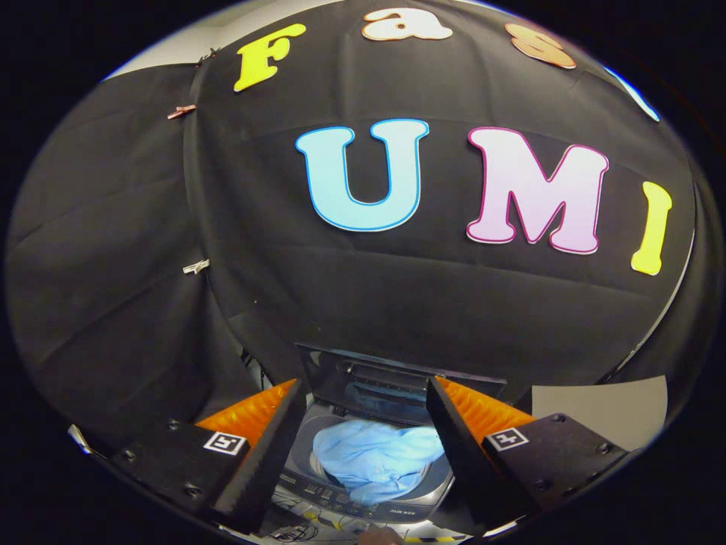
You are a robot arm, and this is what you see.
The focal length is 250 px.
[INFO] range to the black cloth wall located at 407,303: 0.677 metres
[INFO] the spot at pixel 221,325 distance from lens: 0.944 metres
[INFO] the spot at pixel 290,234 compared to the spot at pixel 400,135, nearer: the spot at pixel 400,135
